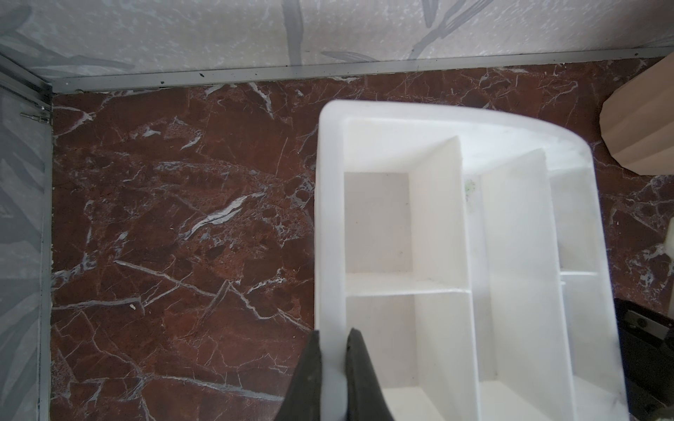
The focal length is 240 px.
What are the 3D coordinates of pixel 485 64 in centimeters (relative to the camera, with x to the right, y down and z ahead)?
(26.7, -24.2, 42.1)

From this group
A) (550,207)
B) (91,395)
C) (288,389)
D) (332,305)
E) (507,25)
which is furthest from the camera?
(507,25)

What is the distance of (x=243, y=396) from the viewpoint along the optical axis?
1.028ft

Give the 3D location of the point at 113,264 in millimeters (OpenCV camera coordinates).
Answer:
(-300, 69, 318)

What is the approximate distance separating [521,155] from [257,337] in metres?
0.345

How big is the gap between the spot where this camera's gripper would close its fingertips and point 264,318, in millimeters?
268

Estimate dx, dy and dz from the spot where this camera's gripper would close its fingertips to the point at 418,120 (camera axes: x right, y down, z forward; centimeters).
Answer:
(4.0, -9.1, 1.8)

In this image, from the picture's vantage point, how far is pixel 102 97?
13.57 inches

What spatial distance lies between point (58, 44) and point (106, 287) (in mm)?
304

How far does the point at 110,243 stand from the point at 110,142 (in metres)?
0.136

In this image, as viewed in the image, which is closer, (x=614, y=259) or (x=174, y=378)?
(x=174, y=378)

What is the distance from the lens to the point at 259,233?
341mm

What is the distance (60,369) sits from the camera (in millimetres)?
297

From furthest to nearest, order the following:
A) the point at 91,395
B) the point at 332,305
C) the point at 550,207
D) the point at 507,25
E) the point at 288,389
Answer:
the point at 507,25, the point at 91,395, the point at 550,207, the point at 332,305, the point at 288,389

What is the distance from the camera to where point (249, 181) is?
1.144ft

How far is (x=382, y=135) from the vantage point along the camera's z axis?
12.3 cm

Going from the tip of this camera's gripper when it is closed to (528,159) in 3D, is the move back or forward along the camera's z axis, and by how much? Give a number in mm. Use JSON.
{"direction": "forward", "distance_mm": 50}

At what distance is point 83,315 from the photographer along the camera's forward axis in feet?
1.006

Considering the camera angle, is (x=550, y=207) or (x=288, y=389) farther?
(x=550, y=207)

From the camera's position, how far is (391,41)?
1.242 feet

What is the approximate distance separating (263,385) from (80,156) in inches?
15.44

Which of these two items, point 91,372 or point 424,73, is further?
point 424,73

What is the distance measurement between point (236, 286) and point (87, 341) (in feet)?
0.634

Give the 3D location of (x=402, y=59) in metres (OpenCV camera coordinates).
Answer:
(0.118, -0.247, 0.415)

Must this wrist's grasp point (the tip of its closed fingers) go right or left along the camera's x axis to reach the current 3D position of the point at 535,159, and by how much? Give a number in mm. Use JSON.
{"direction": "right", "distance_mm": 120}

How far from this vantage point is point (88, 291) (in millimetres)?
311

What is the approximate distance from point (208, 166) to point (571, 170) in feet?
1.285
